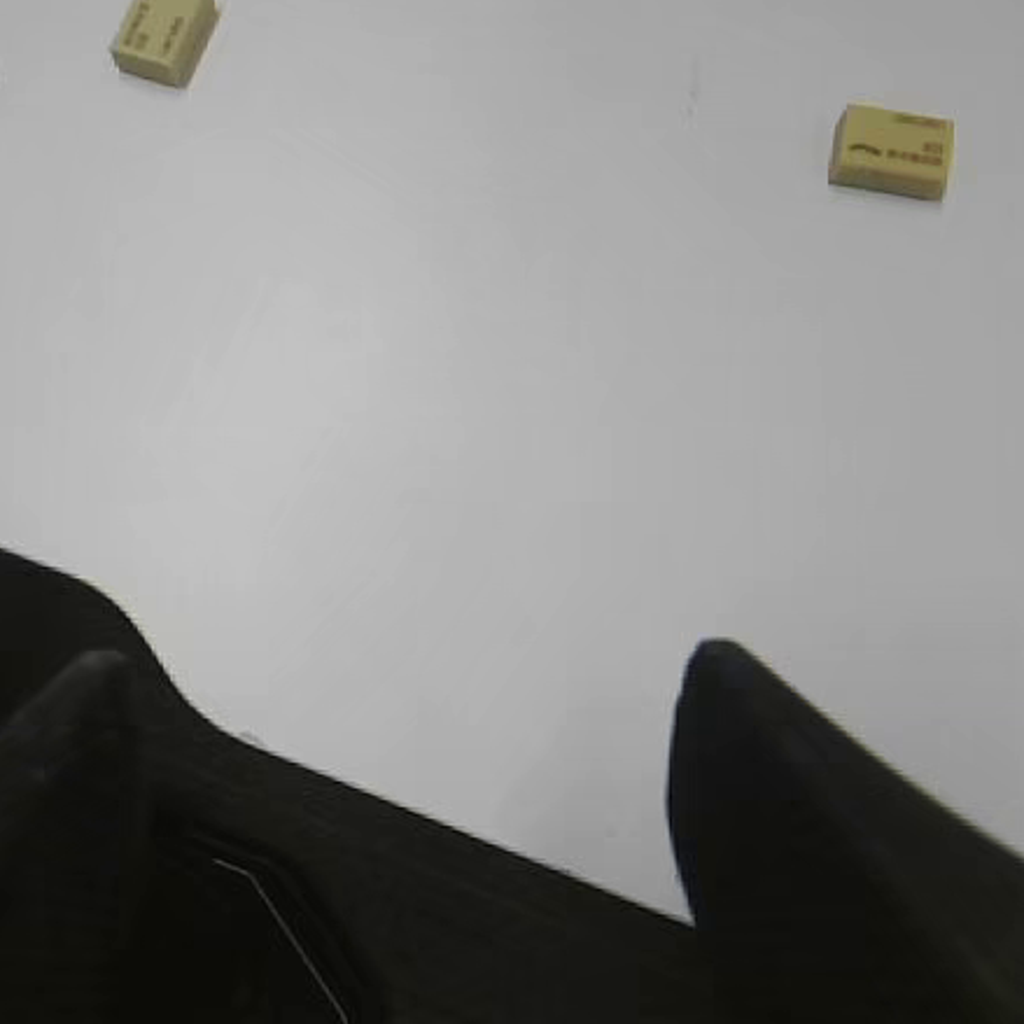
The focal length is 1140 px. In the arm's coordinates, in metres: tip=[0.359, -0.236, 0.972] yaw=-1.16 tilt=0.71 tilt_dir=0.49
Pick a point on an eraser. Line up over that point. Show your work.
Eraser: at (892, 152)
Where the gripper would land: (447, 789)
Gap right in the image: about 0.135 m
Gap up in the image: about 0.179 m
Image right, in the arm's axes = (cos(yaw), sin(yaw)) = (cos(-1.16), sin(-1.16)) = (0.399, -0.917)
Image up, in the arm's axes = (-sin(yaw), cos(yaw)) = (0.917, 0.399)
Move = gap right * image right + gap up * image up = 0.135 * (0.399, -0.917) + 0.179 * (0.917, 0.399) = (0.218, -0.052) m
New position = tip + move = (0.359, -0.236) + (0.218, -0.052) = (0.577, -0.288) m
Distance to move = sqrt(0.218^2 + (-0.052)^2) = 0.224 m
Already lined up (within 0.02 m)? 0.224 >= 0.02, so no
